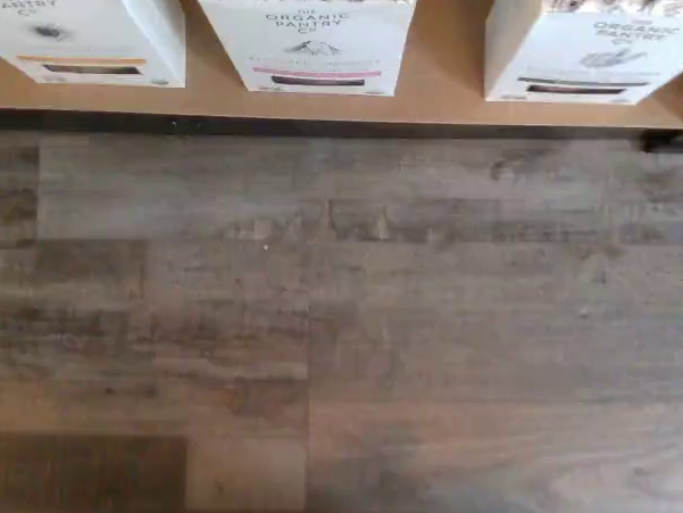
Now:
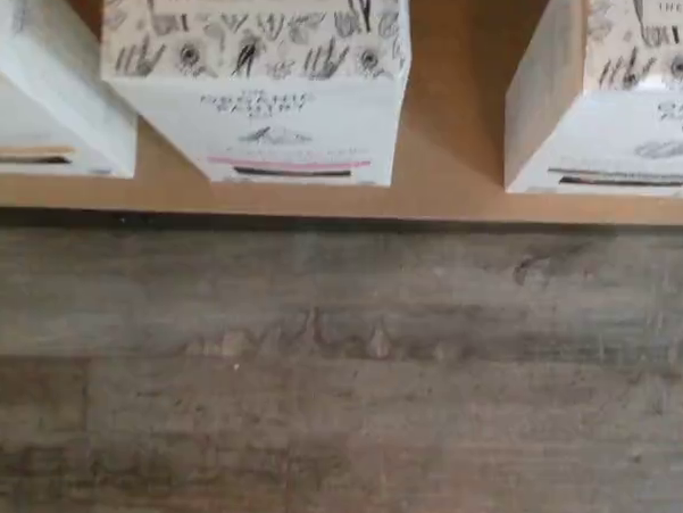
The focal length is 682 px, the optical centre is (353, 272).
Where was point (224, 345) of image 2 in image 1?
[255, 230]
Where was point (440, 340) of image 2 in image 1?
[431, 226]
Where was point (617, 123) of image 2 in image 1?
[567, 38]
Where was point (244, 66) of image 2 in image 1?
out of view
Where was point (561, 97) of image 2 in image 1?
[527, 18]
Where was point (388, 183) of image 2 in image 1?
[392, 93]
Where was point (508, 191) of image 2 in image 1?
[487, 100]
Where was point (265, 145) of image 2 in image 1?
[303, 56]
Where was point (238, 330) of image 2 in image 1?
[266, 218]
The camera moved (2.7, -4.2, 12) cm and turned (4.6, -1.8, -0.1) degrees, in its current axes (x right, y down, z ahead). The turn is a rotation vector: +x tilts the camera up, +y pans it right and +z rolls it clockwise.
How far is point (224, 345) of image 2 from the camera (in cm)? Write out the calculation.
Same point in image 1: (255, 230)
Lens distortion: small
With the camera's turn undone = (255, 230) rotated by (-4.6, 1.8, 0.1) degrees = (277, 285)
Disparity in y = 285 - 345 = -60 px
Pixels from centre = 285 - 272 = 13 px
Depth = (focal length × move down - pixels from centre × move ahead) / disparity = (682 × (-4.2) - 13 × 12) / (-60) = (-2864.4 - 156) / (-60) = -3020.4 / (-60) = 50.3 cm
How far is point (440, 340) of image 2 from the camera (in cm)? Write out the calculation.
Same point in image 1: (431, 226)
Lens distortion: small
With the camera's turn undone = (431, 226) rotated by (-4.6, 1.8, 0.1) degrees = (453, 281)
Disparity in y = 281 - 340 = -59 px
Pixels from centre = 281 - 272 = 9 px
Depth = (focal length × move down - pixels from centre × move ahead) / disparity = (682 × (-4.2) - 9 × 12) / (-59) = (-2864.4 - 108) / (-59) = -2972.4 / (-59) = 50.4 cm
